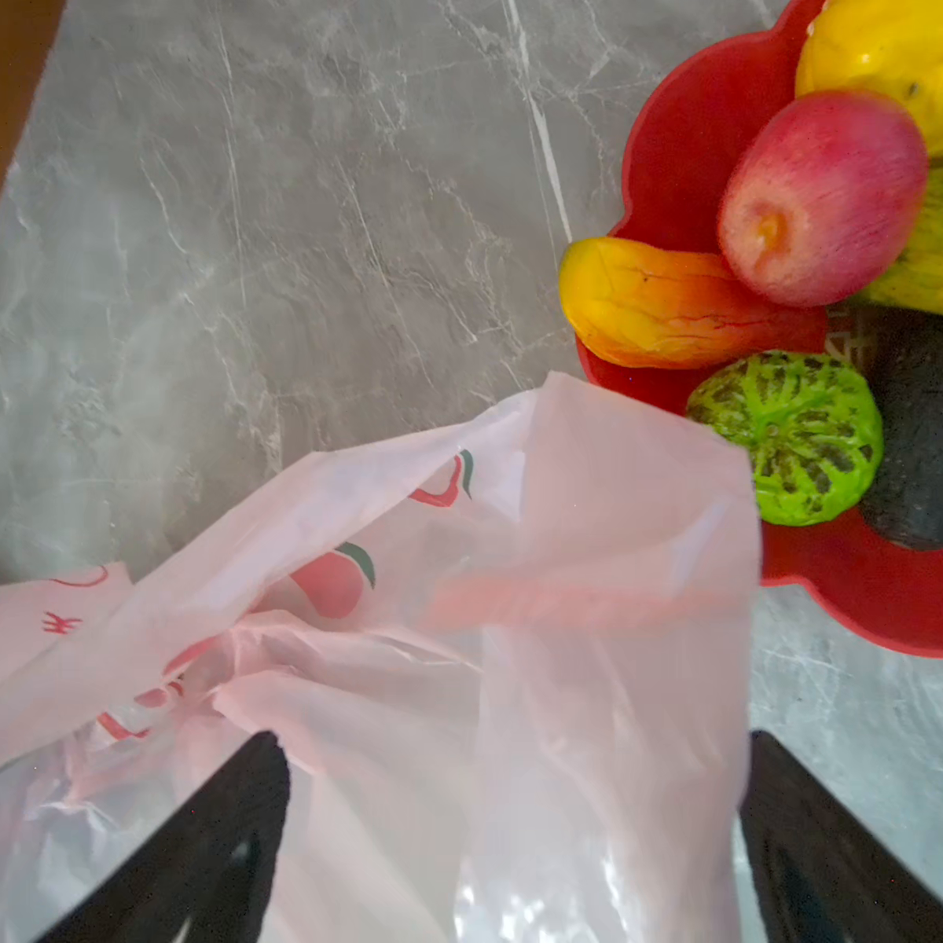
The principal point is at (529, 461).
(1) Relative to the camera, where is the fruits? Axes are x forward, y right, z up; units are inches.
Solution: (6.3, 3.7, 2.9)
